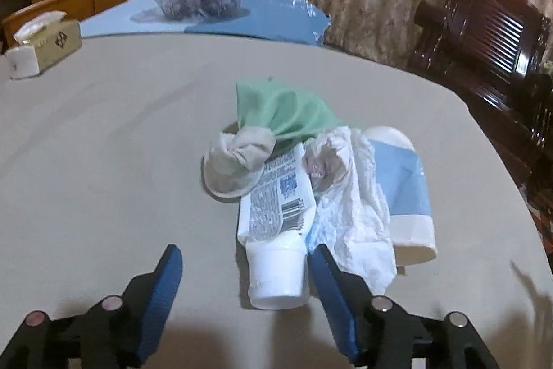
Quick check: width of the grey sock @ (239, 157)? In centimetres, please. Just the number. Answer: 3.4
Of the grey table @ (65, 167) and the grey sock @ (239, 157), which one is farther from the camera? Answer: grey table
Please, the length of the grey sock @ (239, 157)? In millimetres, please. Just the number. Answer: 50
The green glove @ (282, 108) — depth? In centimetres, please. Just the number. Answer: 16.2
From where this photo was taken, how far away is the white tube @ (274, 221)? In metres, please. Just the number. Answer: 0.145
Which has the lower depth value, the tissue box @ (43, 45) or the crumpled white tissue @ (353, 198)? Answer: crumpled white tissue
